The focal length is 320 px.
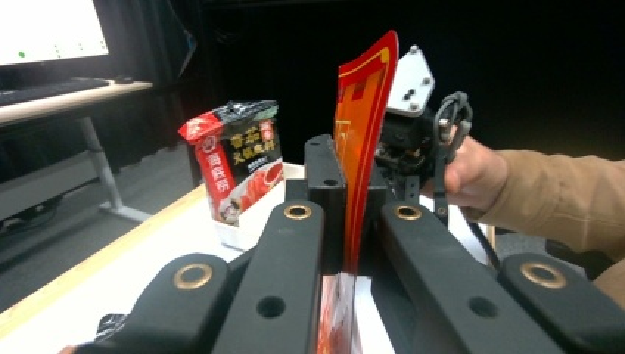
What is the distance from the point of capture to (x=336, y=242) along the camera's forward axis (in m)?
0.091

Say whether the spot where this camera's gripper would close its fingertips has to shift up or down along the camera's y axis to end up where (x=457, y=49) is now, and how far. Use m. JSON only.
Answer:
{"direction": "up", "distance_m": 0.394}

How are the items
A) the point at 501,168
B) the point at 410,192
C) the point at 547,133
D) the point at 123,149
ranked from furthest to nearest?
the point at 123,149
the point at 547,133
the point at 501,168
the point at 410,192

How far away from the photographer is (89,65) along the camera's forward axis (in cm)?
195.2

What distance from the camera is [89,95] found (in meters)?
1.239

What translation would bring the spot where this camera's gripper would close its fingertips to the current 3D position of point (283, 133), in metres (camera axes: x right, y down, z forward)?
(-0.135, -0.195, 1.349)

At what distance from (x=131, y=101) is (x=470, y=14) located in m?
1.253

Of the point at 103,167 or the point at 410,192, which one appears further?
the point at 103,167

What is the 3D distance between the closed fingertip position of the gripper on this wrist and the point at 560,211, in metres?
0.354

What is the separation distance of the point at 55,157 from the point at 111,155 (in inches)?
16.03

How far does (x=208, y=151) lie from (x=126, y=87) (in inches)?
46.18

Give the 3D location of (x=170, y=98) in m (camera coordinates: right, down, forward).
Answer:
(-1.135, -0.632, 2.543)

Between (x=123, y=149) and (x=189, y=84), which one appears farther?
(x=123, y=149)

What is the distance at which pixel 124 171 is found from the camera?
2338 millimetres

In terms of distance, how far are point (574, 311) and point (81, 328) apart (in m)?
0.483

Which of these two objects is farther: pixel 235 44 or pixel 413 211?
pixel 235 44

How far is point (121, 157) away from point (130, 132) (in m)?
0.192

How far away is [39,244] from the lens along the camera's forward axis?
1612 mm

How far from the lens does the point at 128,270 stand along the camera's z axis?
46.4cm

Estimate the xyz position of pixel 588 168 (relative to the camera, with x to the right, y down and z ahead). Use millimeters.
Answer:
(304, -9, 349)

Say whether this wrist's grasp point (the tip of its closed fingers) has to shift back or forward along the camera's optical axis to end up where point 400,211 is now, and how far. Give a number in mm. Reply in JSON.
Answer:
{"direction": "back", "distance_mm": 26}

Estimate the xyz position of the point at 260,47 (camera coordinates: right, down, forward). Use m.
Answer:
(-0.222, -0.549, 1.355)

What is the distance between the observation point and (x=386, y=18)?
106.4 centimetres

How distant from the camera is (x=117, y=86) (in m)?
1.392

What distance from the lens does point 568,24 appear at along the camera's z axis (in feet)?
2.782

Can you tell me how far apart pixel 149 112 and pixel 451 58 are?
2.197m

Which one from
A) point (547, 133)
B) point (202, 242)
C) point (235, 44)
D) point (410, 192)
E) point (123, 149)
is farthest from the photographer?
point (123, 149)
